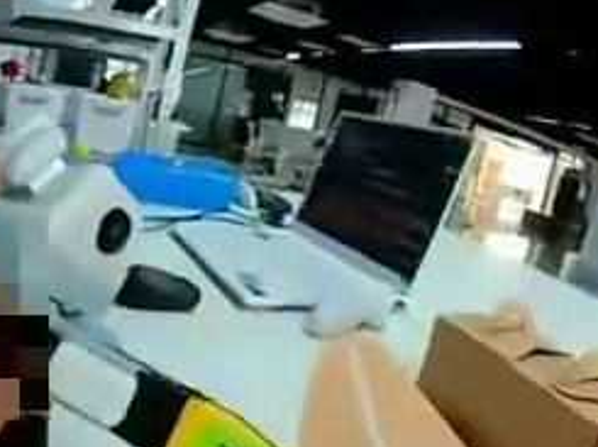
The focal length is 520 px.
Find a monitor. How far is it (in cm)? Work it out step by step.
Position in the image: (384, 184)
Edges: (354, 252), (411, 124)
Size in pixels = sqrt((411 - 354)**2 + (252 - 124)**2) = 140 px
True size ~ 22.2 cm
Distance from the camera = focal length * true size / size in pixels = 520 * 22.2 / 140 = 82.5 cm
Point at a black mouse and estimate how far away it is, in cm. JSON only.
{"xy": [152, 289], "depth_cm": 50.5}
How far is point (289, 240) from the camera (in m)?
0.899
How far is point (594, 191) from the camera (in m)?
4.957
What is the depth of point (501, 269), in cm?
121.1
